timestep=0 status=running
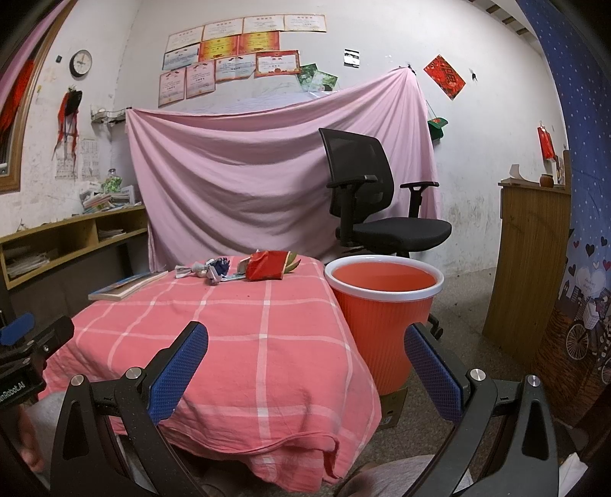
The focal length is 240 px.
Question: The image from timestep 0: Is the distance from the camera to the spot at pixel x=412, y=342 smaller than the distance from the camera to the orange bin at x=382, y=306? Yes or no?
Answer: yes

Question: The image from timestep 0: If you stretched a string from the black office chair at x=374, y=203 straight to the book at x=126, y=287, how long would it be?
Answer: 1.189 m

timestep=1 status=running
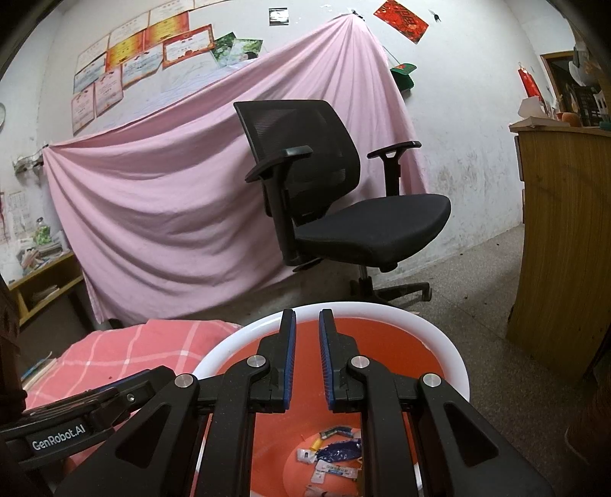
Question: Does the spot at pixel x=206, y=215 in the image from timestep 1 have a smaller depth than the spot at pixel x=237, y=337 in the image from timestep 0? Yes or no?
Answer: no

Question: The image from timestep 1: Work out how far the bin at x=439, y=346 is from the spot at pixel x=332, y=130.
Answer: 0.868 m

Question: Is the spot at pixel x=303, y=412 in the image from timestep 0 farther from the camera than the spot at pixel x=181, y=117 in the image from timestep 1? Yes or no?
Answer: no

